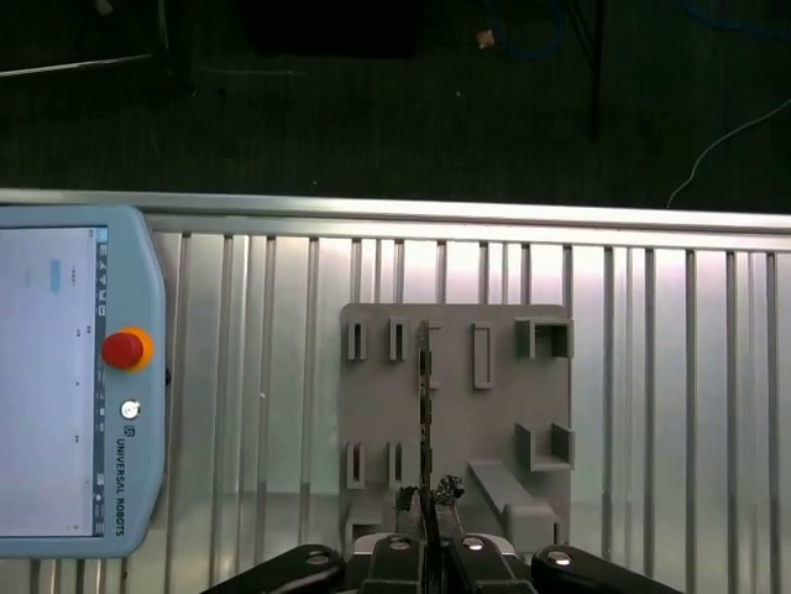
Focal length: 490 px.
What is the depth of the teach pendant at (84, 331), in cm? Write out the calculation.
Real size ≈ 29.3 cm
Edges: (84, 204), (84, 558)
Size in pixels = 558 - 204 = 354 px
Distance from the camera = focal length × real size / size in pixels = 490 × 29.3 / 354 = 40.6 cm
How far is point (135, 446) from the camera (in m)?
0.400
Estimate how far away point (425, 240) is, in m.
0.458
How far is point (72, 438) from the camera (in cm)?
40.6
